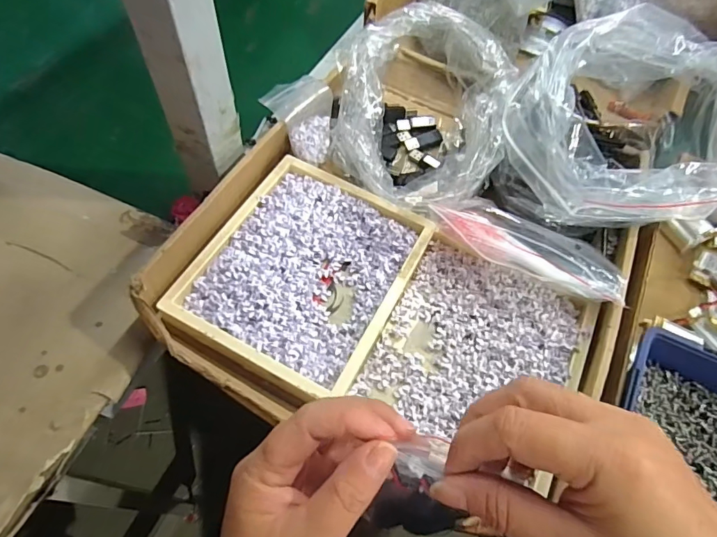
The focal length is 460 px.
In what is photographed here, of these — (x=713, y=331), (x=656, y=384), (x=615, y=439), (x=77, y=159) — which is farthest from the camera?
(x=77, y=159)

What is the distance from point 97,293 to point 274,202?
0.177 meters

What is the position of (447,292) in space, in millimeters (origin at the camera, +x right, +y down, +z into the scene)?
(79, 21, 408)

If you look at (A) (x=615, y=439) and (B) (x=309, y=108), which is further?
(B) (x=309, y=108)

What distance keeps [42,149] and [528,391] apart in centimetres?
54.4

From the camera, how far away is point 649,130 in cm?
47.9

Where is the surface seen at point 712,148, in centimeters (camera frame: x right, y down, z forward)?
(32.4, -11.0, 41.8)

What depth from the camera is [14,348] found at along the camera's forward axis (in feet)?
1.230

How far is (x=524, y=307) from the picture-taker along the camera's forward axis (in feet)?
1.301

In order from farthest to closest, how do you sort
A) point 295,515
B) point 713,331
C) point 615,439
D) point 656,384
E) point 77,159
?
1. point 77,159
2. point 713,331
3. point 656,384
4. point 295,515
5. point 615,439

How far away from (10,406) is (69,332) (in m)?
0.067

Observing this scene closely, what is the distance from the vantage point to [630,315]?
1.183ft

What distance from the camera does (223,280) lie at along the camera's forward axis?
0.381 m

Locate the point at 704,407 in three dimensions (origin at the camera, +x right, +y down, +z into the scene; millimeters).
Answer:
(264, 106, 348)

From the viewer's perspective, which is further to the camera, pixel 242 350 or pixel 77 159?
pixel 77 159

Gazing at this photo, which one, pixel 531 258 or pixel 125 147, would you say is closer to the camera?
pixel 531 258

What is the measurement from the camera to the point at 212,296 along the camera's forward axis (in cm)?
37.7

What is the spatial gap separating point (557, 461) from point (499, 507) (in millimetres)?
33

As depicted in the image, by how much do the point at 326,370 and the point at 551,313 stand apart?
197mm

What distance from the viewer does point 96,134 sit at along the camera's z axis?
51.7 centimetres

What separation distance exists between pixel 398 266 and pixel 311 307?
0.282ft

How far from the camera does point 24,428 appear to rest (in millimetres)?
343

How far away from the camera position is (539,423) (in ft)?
0.574
